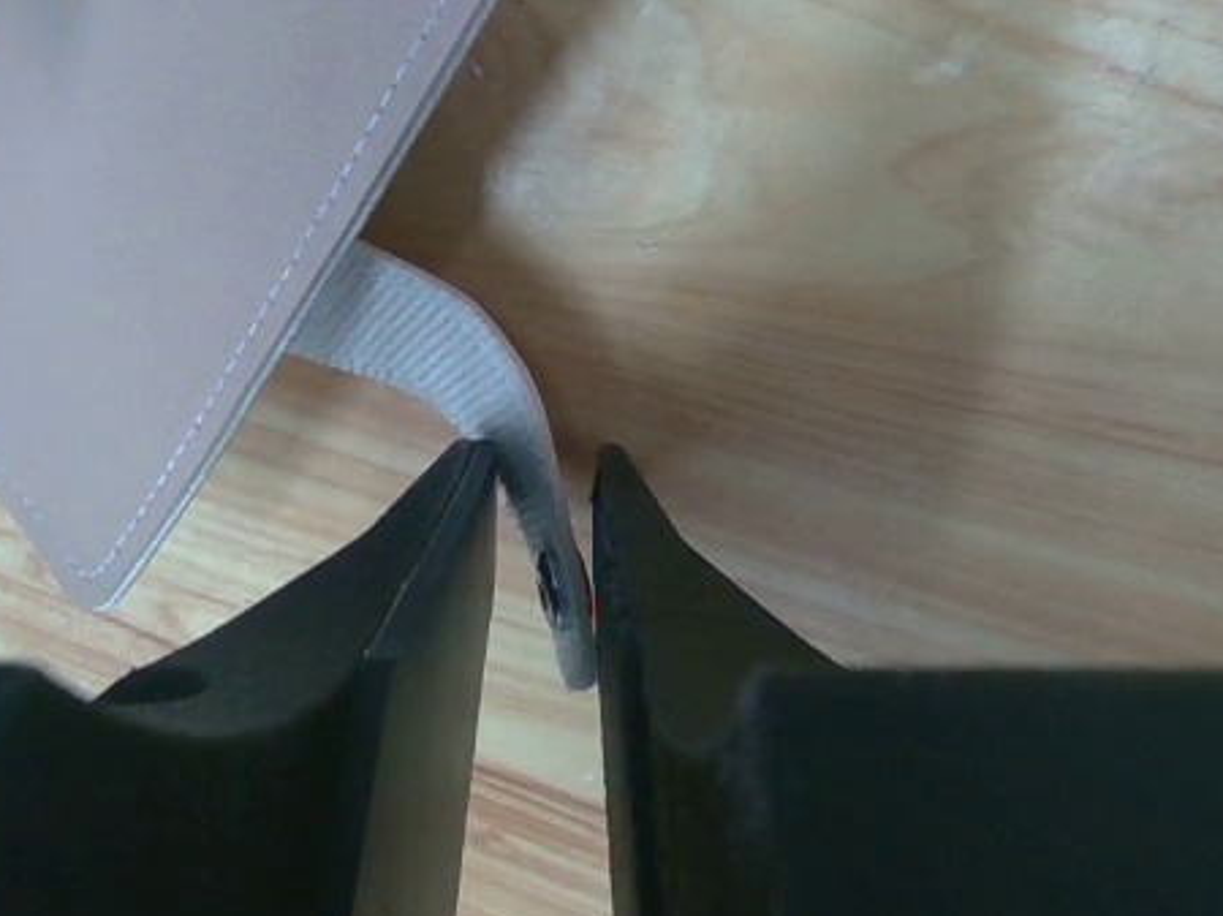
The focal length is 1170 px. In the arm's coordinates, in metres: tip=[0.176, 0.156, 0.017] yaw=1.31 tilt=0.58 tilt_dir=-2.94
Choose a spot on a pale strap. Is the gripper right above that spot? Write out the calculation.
Pale strap: at (395, 330)
Going straight down, the gripper lands at: (534, 470)
Offset right in the image: about -0.018 m
Offset up in the image: about 0.018 m
Image right, in the arm's axes = (cos(yaw), sin(yaw)) = (cos(1.31), sin(1.31)) = (0.258, 0.966)
Image up, in the arm's axes = (-sin(yaw), cos(yaw)) = (-0.966, 0.258)
Move = offset right * image right + offset up * image up = -0.018 * (0.258, 0.966) + 0.018 * (-0.966, 0.258) = (-0.022, -0.013) m
Goal = tip + move = (0.176, 0.156) + (-0.022, -0.013) = (0.154, 0.143) m
Distance to move = sqrt((-0.022)^2 + (-0.013)^2) = 0.026 m
Lined up (within 0.02 m)? 0.026 >= 0.02, so no
